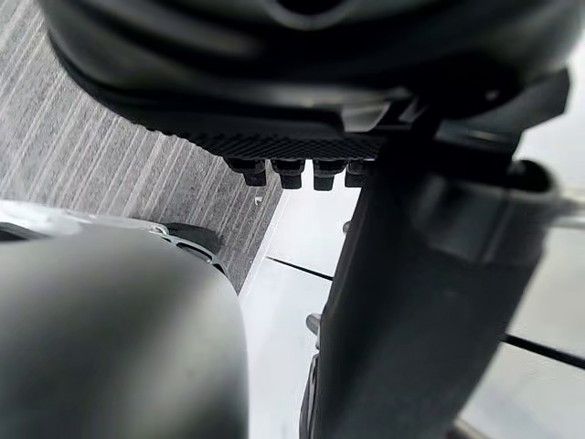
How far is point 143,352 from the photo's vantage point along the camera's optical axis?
0.362ft

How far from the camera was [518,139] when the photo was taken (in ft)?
0.207

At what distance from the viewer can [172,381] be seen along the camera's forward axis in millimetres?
112

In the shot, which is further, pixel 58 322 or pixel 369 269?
pixel 58 322

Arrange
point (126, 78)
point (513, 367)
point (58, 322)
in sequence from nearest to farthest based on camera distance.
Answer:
point (126, 78)
point (513, 367)
point (58, 322)

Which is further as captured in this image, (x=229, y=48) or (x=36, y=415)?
(x=36, y=415)

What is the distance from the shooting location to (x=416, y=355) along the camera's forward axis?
69 millimetres

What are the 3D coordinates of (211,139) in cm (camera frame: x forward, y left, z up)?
(7.4, 2.6, 2.5)

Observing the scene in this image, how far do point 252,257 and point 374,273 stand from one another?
1.897 feet

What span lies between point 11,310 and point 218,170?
1.718 ft

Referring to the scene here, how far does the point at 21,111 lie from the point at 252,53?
71.0cm

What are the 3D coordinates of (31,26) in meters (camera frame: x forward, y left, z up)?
(0.501, 0.533, 0.398)

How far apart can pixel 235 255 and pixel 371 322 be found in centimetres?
57.2

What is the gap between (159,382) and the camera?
0.124 metres

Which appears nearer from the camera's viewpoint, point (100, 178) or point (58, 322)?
point (58, 322)

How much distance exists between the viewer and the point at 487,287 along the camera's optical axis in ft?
0.203

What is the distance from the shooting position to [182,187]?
1.907 ft

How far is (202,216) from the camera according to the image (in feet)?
1.949

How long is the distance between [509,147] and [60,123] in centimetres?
71.1

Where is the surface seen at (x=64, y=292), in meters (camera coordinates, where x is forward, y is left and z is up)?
(0.140, 0.125, -0.031)

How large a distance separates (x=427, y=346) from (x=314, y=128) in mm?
57

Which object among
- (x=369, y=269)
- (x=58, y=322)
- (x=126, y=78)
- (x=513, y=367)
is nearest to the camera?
(x=126, y=78)

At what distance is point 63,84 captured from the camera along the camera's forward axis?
513mm
